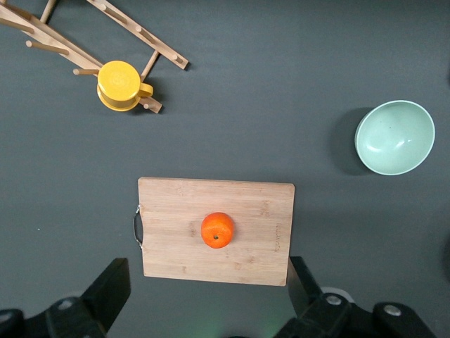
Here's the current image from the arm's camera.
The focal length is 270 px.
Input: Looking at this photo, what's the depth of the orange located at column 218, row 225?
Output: Along the camera's viewing axis, the orange located at column 218, row 225 is 540mm out.
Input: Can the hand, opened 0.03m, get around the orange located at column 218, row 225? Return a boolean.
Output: False
